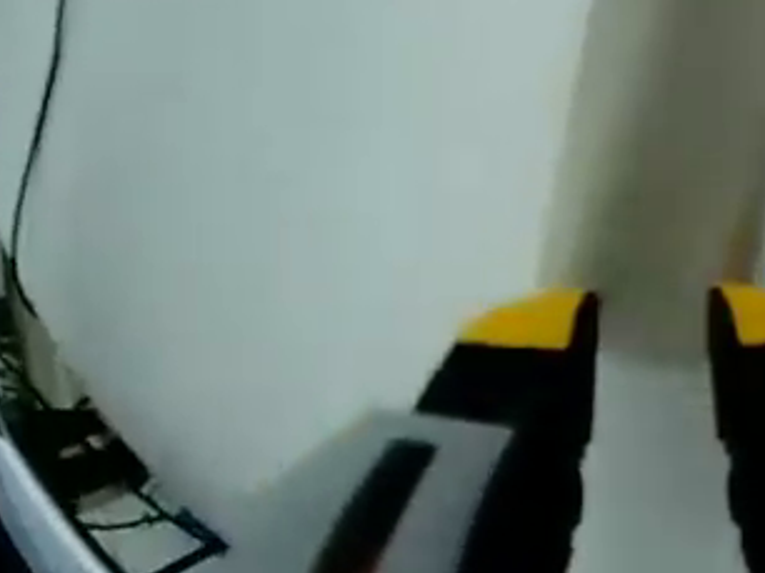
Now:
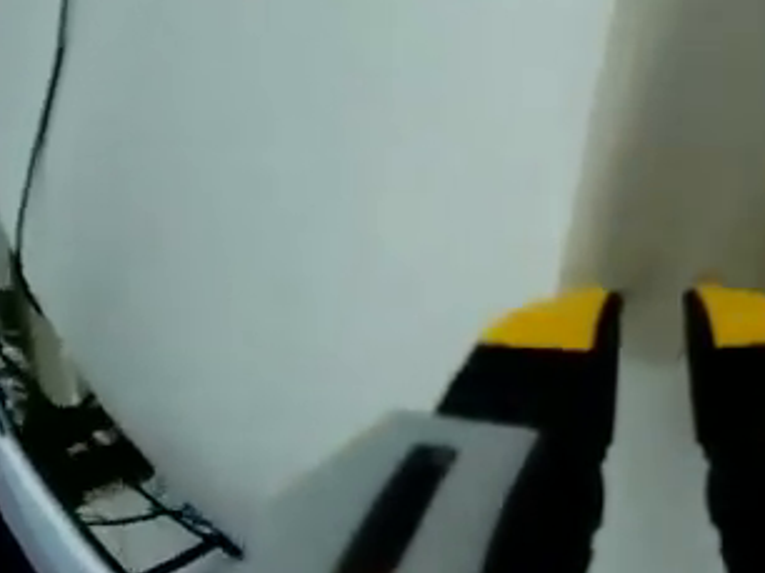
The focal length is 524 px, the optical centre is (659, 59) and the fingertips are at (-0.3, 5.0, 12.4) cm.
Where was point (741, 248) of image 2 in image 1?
[718, 257]
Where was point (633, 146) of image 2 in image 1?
[607, 169]
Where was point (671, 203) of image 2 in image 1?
[647, 215]
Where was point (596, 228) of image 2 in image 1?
[573, 237]
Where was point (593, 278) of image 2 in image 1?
[569, 281]
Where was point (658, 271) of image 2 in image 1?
[633, 276]
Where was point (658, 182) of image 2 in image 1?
[634, 194]
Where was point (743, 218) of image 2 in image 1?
[721, 229]
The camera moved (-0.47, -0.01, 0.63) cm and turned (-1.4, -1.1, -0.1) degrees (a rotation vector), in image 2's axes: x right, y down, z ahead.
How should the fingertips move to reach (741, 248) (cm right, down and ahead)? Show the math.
Same point in image 1: (718, 257)
Lens distortion: too large to triangulate
Estimated depth ≈ 14.0 cm
Right of the camera ≈ 2.3 cm
Down from the camera ≈ 5.3 cm
From the fingertips = (right, down, depth) - fingertips = (2.3, 5.3, 14.0) - (-0.3, 5.0, 12.4) = (2.6, 0.3, 1.6) cm
Between the fingers? no
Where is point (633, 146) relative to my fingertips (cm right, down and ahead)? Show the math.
Same point in image 1: (607, 169)
Lens distortion: too large to triangulate
Estimated depth ≈ 14.6 cm
Right of the camera = (x - centre x) × depth / focal length = (633 - 659) × 14.6 / 524 = -0.7 cm
Down from the camera = (y - centre y) × depth / focal length = (146 - 59) × 14.6 / 524 = 2.4 cm
From the fingertips = (right, down, depth) - fingertips = (-0.7, 2.4, 14.6) - (-0.3, 5.0, 12.4) = (-0.4, -2.6, 2.2) cm
Between the fingers? no
